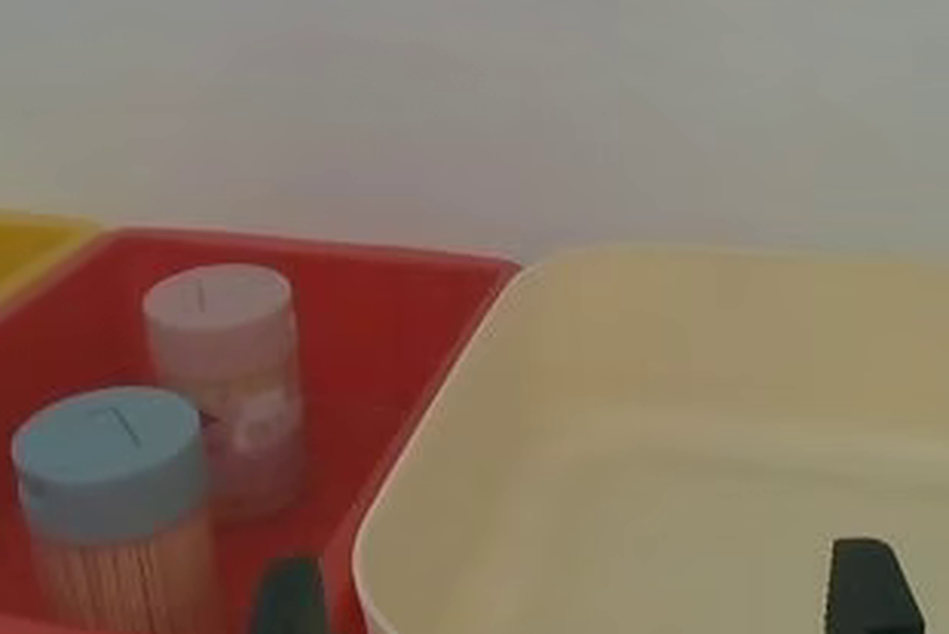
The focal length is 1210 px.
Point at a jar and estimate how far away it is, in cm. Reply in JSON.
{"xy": [108, 464], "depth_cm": 29.2}
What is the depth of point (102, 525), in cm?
29.6
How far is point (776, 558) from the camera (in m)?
0.380
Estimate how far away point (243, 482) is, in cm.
39.0
